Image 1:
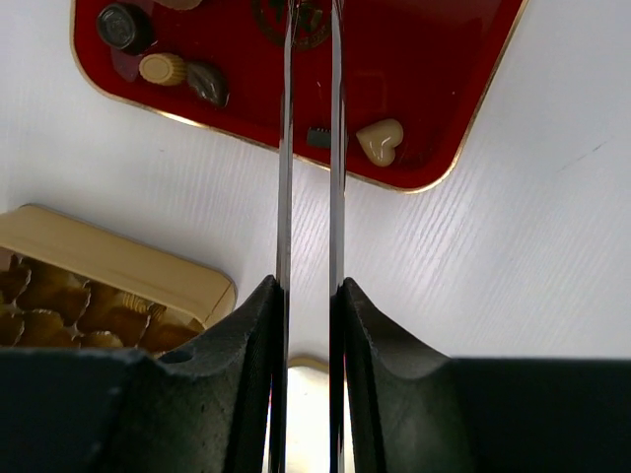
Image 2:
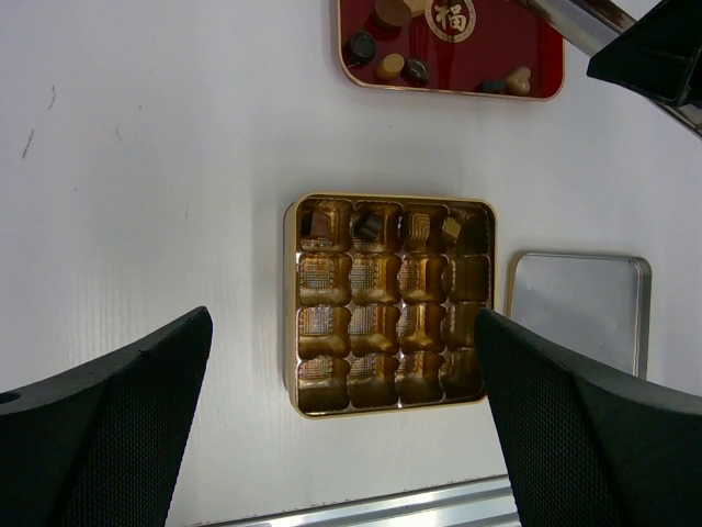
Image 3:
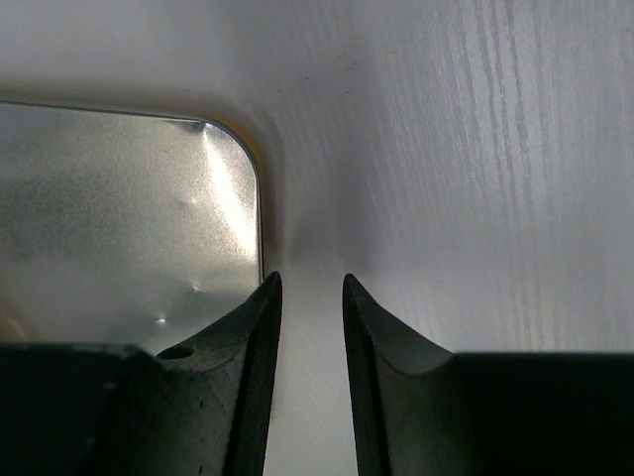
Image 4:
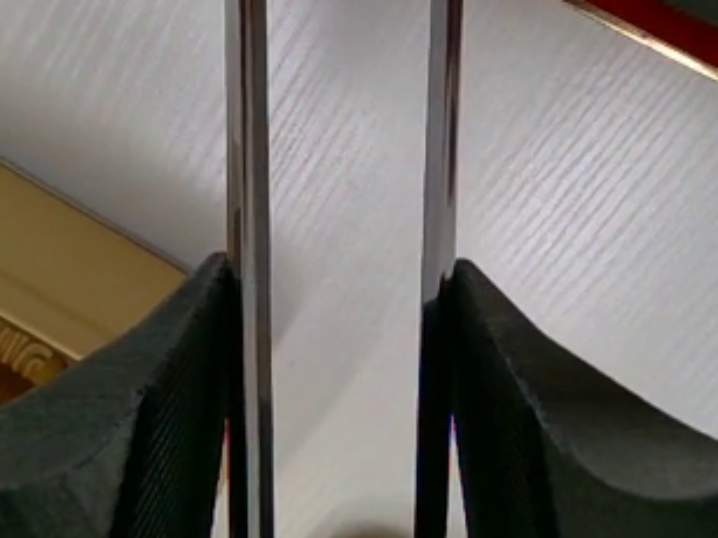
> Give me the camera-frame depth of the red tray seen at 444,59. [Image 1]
225 millimeters
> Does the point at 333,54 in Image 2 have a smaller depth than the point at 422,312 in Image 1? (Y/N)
N
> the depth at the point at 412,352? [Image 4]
274 millimeters
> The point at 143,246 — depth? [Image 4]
265 millimeters
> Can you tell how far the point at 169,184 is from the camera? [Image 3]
149 millimeters
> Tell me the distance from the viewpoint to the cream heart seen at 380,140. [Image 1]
234 millimeters
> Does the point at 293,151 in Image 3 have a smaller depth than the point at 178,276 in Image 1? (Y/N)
Y
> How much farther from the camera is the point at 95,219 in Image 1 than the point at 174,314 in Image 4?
170 millimeters
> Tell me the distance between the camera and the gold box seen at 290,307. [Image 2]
349 millimeters
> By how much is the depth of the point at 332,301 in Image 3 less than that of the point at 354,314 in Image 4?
106 millimeters
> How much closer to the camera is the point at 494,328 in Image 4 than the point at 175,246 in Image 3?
53 millimeters
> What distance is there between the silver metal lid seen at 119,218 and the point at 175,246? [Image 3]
26 millimeters
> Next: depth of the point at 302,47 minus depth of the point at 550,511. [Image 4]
171 millimeters
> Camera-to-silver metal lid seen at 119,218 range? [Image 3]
160 millimeters
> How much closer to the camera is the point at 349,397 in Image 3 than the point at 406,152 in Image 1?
53 millimeters
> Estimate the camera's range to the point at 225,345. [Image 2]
373 millimeters
